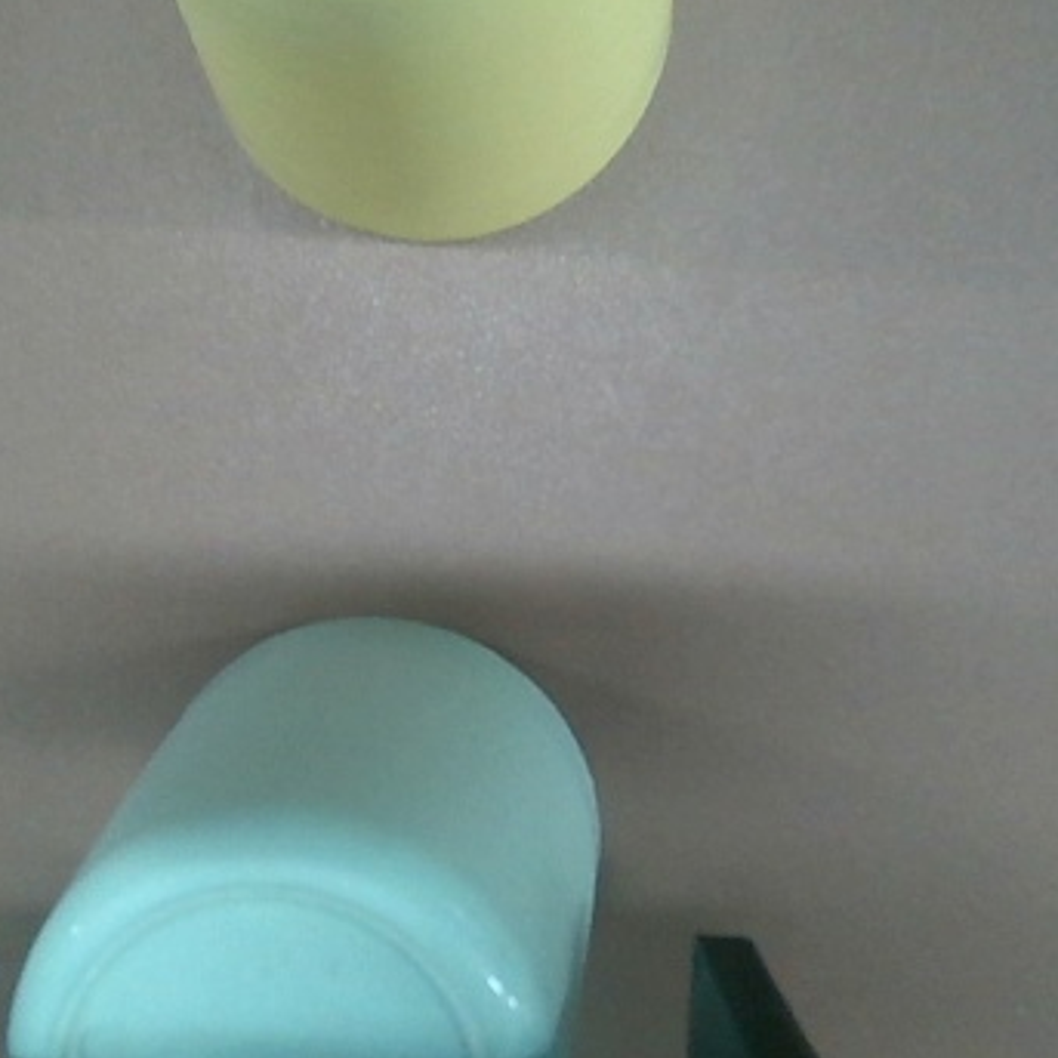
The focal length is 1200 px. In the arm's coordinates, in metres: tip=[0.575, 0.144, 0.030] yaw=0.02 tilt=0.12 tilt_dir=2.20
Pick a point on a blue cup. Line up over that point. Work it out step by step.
Blue cup: at (294, 997)
Spot straight below the gripper: (351, 966)
Offset right in the picture ≈ 0.000 m
Offset up in the picture ≈ 0.016 m (measured parallel to the ground, though from here the point appears below the landing spot)
Picture right, in the arm's axes = (cos(yaw), sin(yaw)) = (cos(0.02), sin(0.02)) = (1.000, 0.020)
Picture up, in the arm's axes = (-sin(yaw), cos(yaw)) = (-0.020, 1.000)
Move = offset right * picture right + offset up * picture up = 0.000 * (1.000, 0.020) + 0.016 * (-0.020, 1.000) = (0.000, 0.016) m
Target = tip + move = (0.575, 0.144) + (0.000, 0.016) = (0.575, 0.160) m
Length of the move = sqrt(0.000^2 + 0.016^2) = 0.016 m
Lined up before the move (within 0.02 m)? 0.016 < 0.02, so yes
